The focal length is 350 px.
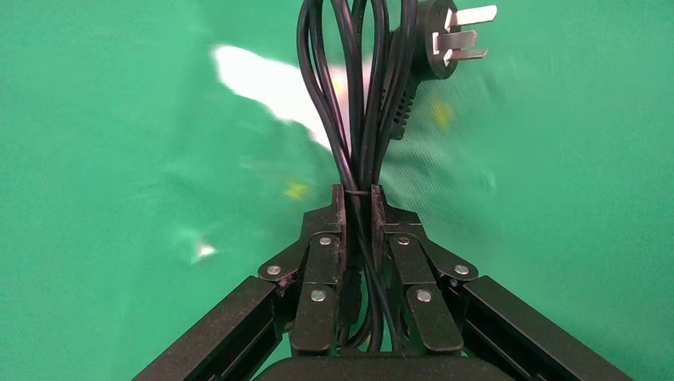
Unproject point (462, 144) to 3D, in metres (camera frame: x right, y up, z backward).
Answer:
(0.070, 0.029, -0.194)

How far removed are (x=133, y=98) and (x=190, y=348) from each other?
8.25 inches

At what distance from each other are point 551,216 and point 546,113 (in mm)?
56

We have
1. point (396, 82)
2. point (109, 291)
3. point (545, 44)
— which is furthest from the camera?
point (109, 291)

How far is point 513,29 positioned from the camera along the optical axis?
0.189m

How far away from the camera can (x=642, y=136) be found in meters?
0.178

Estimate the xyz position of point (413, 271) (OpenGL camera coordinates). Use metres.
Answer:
(0.023, -0.024, -0.106)

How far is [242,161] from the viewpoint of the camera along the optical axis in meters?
0.218

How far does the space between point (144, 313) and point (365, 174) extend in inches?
7.29

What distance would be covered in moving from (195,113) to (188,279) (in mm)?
108

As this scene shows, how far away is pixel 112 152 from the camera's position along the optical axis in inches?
9.25

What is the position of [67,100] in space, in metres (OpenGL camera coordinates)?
(-0.190, 0.066, -0.241)

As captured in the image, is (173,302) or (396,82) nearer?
(396,82)

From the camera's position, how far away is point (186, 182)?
0.225 m

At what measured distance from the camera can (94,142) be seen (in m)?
0.237

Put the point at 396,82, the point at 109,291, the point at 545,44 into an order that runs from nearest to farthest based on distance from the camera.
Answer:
the point at 396,82
the point at 545,44
the point at 109,291

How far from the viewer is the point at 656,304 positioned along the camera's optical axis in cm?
17.8

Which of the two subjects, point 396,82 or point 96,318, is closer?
point 396,82

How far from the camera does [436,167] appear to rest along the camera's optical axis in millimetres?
197

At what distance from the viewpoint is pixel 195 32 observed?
223 mm

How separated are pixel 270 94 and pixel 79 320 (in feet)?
0.680

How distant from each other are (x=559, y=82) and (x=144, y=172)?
258mm

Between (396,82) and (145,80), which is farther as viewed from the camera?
(145,80)
